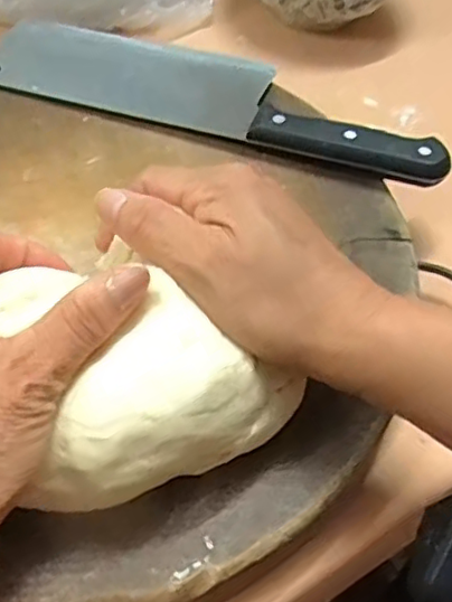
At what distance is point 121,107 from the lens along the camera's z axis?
1.356 feet

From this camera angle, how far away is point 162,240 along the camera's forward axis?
0.810ft

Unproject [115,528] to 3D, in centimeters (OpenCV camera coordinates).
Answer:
(-4.2, 8.7, 26.3)

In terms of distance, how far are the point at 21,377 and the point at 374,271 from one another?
0.199 metres

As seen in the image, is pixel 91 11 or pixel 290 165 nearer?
pixel 290 165

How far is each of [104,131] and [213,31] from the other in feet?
0.625

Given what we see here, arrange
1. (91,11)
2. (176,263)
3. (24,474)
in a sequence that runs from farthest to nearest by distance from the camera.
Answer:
1. (91,11)
2. (176,263)
3. (24,474)

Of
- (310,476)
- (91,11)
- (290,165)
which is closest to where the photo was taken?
(310,476)

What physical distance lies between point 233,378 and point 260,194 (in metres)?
0.071

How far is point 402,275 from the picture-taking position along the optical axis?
34.8 cm

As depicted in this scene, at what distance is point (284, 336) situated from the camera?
0.242 meters

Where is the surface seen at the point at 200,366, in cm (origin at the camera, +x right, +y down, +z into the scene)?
(-0.9, 2.3, 23.6)

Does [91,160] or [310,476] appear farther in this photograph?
[91,160]

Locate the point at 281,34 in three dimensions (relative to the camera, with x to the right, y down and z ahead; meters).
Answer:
(0.044, -0.213, 0.546)

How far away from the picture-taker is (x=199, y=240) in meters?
0.243

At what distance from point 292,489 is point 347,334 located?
7.6 centimetres

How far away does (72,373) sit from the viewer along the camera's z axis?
0.756 ft

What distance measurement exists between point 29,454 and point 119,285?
0.203 ft

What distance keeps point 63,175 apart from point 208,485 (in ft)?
0.648

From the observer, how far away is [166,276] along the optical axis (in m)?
0.247

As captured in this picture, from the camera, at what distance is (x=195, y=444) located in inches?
9.45

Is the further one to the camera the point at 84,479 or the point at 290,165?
the point at 290,165

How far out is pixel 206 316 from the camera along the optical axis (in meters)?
0.244
